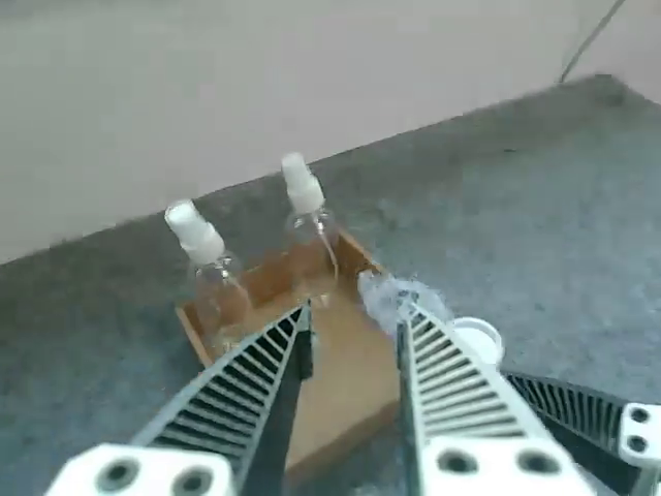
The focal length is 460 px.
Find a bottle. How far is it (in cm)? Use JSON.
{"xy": [223, 305], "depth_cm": 33.6}
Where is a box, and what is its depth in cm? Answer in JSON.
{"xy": [349, 398], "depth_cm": 34.0}
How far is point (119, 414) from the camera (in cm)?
34.1
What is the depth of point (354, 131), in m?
0.55
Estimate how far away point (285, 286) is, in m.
0.41
